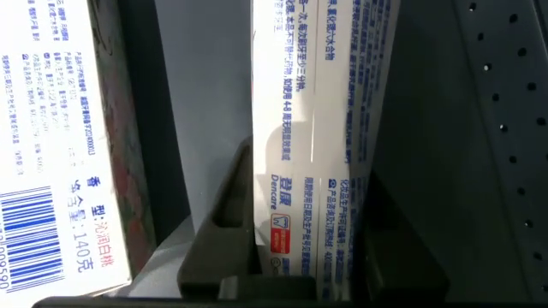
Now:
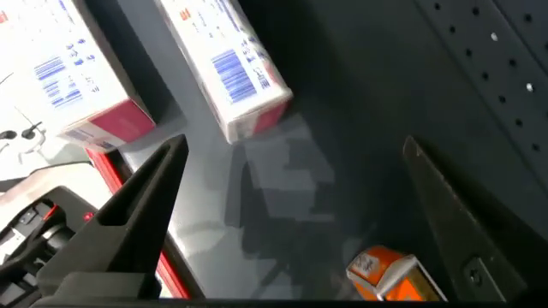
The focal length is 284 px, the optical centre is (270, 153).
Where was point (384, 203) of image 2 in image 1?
out of view
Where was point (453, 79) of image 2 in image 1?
[509, 277]
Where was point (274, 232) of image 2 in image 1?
out of view
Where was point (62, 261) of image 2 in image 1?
on the gripper
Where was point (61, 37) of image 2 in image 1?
[69, 166]
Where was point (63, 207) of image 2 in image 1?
hidden
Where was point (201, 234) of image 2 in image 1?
out of view
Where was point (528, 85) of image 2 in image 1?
out of view
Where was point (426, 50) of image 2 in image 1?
[491, 232]
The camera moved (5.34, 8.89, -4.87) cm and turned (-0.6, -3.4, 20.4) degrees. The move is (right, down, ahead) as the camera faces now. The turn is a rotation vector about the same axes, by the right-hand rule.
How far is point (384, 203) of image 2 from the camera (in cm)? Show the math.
Match in image 1: out of view, so can't triangulate
Depth by eye ≈ 22.7 cm
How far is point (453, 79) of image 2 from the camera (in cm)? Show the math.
Match in image 1: (509, 277)
Lens distortion: small
Corrected for the turn = (509, 277) rotated by (0.6, 3.4, -20.4) degrees = (568, 182)
Disparity in x = 568 - 453 = 115 px
Pixels from centre = 568 - 270 = 298 px
Depth = (focal length × move right - pixels from centre × move ahead) / disparity = (284 × 5.34 - 298 × (-4.87)) / 115 = (1516.56 - (-1451.26)) / 115 = 2967.82 / 115 = 25.8 cm
